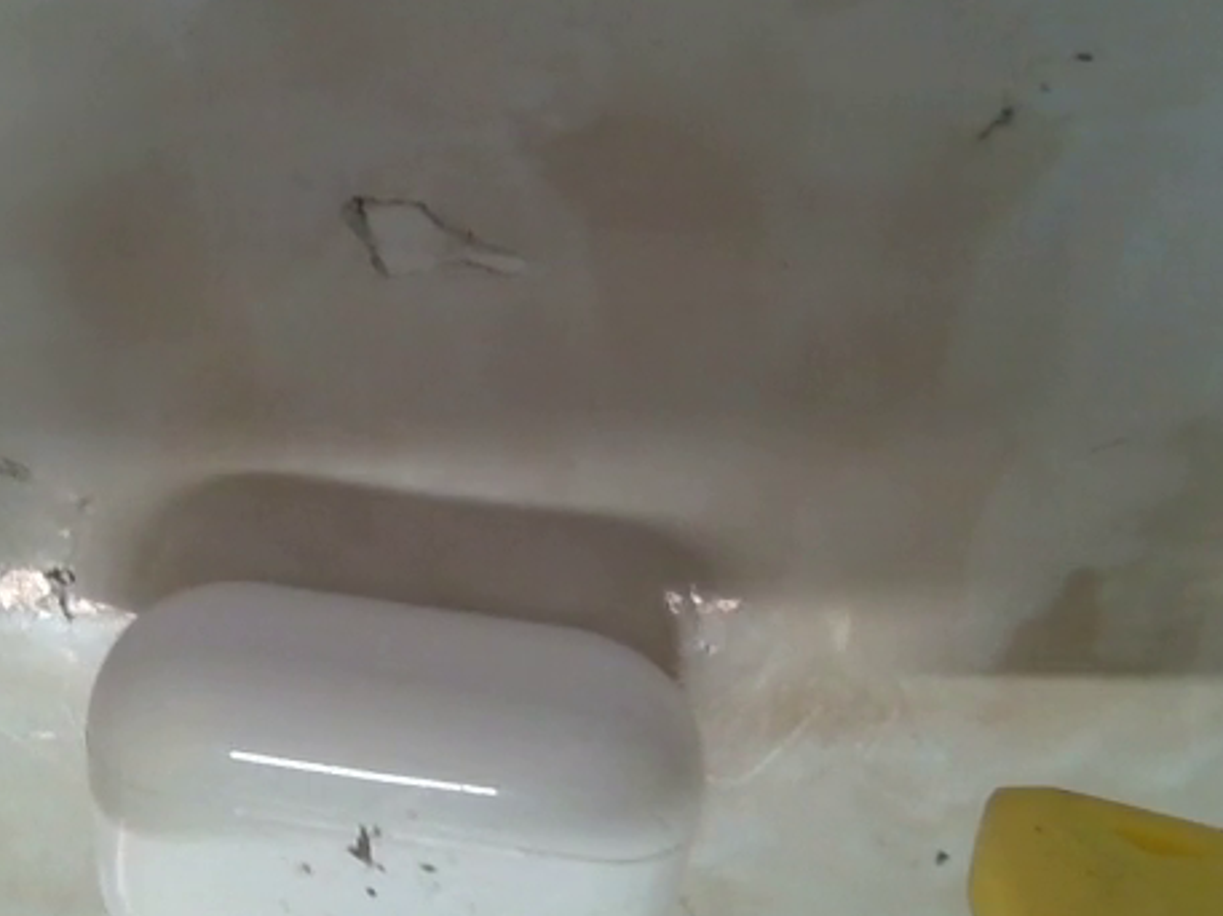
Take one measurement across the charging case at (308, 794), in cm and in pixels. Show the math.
Actual span: about 5.9 cm
Endpoints: (88, 760), (686, 853)
Apparent span = sqrt((686 - 88)^2 + (853 - 760)^2) = 605 px
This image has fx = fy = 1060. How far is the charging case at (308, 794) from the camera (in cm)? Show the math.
Distance = focal length * actual span / apparent span = 1060 * 5.9 / 605 = 10.3 cm
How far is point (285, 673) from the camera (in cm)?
10.1
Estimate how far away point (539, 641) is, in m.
0.105
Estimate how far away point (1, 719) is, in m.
0.119
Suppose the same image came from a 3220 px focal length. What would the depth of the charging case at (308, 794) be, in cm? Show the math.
Distance = focal length * actual span / apparent span = 3220 * 5.9 / 605 = 31.4 cm
